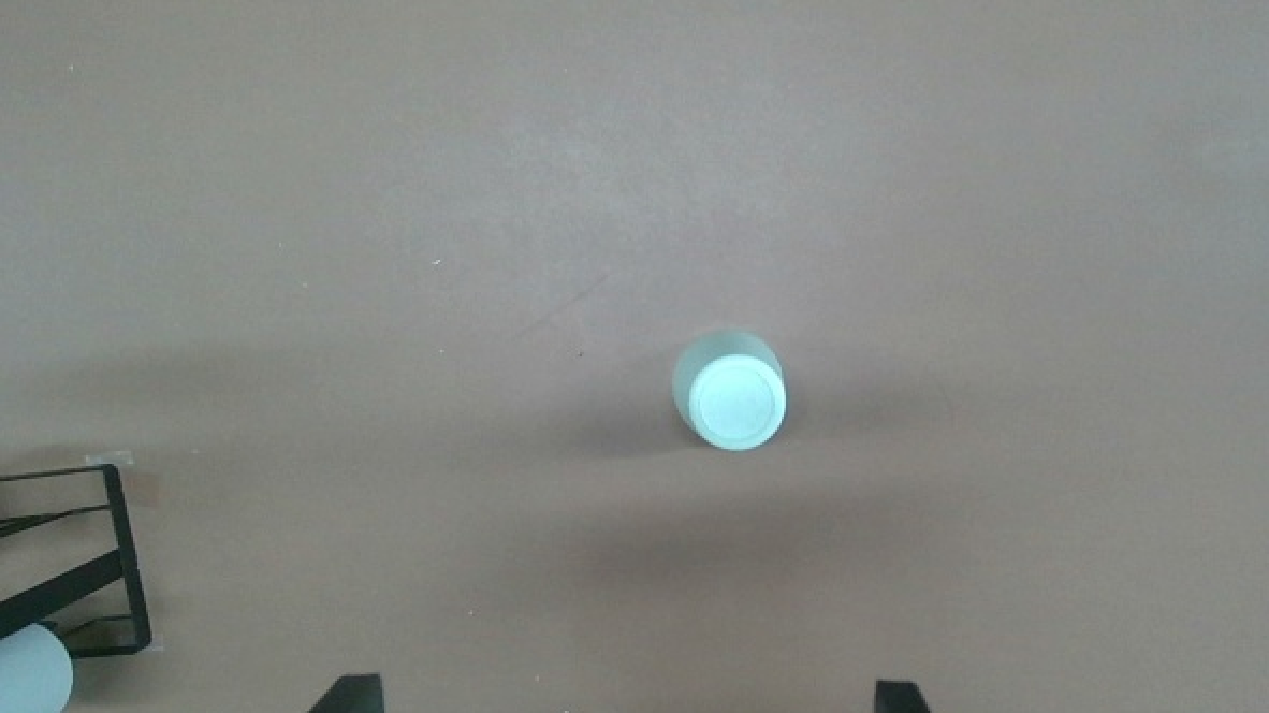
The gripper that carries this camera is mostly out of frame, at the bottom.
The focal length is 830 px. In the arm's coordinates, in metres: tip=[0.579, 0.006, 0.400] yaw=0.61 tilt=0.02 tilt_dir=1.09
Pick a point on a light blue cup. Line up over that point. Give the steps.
Light blue cup: at (726, 379)
Going straight down, the gripper lands at: (661, 423)
Error right in the image ≈ 0.039 m
Error up in the image ≈ 0.036 m
Image right, in the arm's axes = (cos(yaw), sin(yaw)) = (cos(0.61), sin(0.61)) = (0.820, 0.573)
Image up, in the arm's axes = (-sin(yaw), cos(yaw)) = (-0.573, 0.820)
Move = error right * image right + error up * image up = 0.039 * (0.820, 0.573) + 0.036 * (-0.573, 0.820) = (0.011, 0.052) m
New position = tip + move = (0.579, 0.006) + (0.011, 0.052) = (0.590, 0.058) m
Length of the move = sqrt(0.011^2 + 0.052^2) = 0.053 m
Lined up before moving (within 0.02 m)? 0.053 >= 0.02, so no
